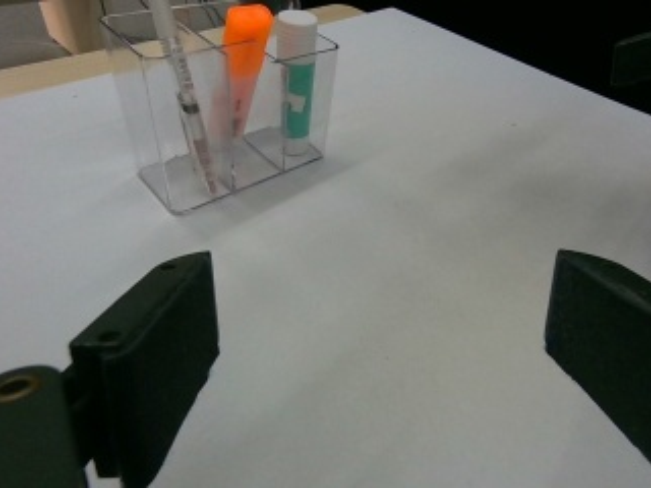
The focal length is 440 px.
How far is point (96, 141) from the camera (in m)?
0.322
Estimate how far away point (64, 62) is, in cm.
44.5
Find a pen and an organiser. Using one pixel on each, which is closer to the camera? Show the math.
Pen: pixel (194, 114), depth ≈ 23.9 cm
Organiser: pixel (190, 177), depth ≈ 26.6 cm
Comparison: 23.9 < 26.6
Closer: pen
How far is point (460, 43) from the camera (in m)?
0.577
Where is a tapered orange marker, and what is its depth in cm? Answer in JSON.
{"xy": [241, 33], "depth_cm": 24.6}
